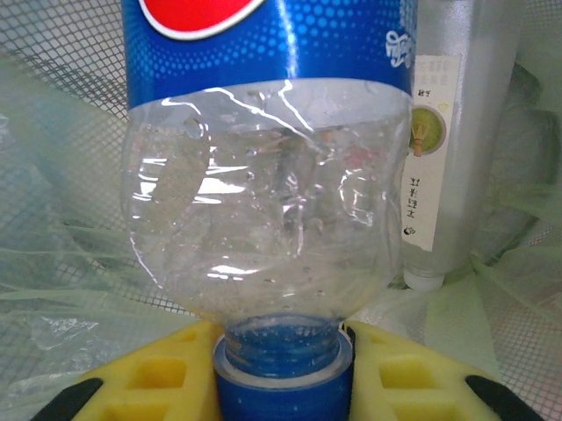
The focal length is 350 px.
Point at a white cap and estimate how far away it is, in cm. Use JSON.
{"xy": [418, 282], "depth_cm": 29.2}
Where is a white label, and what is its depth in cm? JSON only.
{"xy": [435, 70], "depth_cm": 18.2}
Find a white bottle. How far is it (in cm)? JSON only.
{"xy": [467, 39], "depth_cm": 16.9}
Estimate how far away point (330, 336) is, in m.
0.069
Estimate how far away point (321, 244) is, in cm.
6.9
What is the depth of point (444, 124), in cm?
19.3
